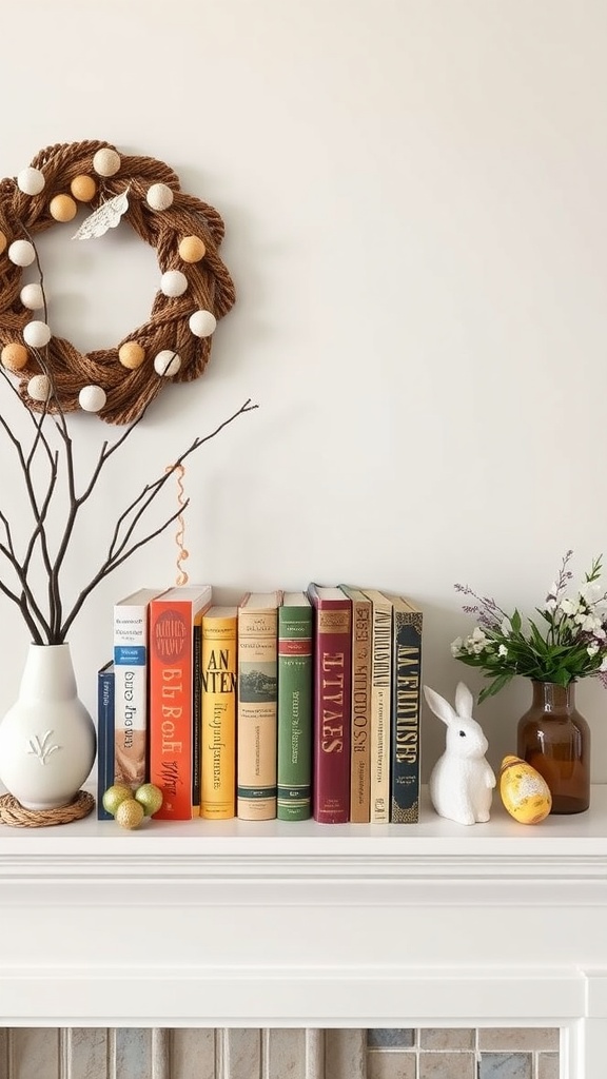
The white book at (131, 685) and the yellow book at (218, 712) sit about 9 cm from each other.
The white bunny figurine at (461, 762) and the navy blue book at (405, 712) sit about 8 cm from each other.
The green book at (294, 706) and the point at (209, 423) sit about 34 cm from each other.
